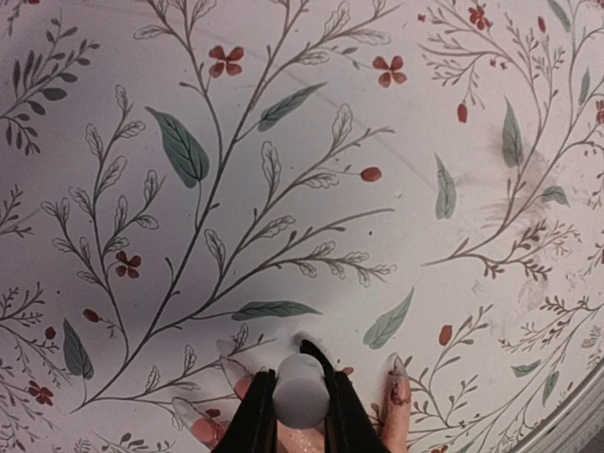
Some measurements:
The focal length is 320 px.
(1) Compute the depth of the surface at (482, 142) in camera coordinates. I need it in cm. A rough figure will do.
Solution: It's roughly 12 cm from the lens.
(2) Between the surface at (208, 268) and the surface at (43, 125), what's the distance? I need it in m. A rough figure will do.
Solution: My estimate is 0.09 m.
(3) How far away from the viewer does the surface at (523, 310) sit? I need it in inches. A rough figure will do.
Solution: It's 5 in away.
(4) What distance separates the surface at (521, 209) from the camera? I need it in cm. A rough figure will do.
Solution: Looks like 13 cm.
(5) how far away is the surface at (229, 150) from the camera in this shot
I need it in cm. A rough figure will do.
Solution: About 11 cm.
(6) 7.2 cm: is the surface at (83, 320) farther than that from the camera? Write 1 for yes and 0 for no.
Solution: 1
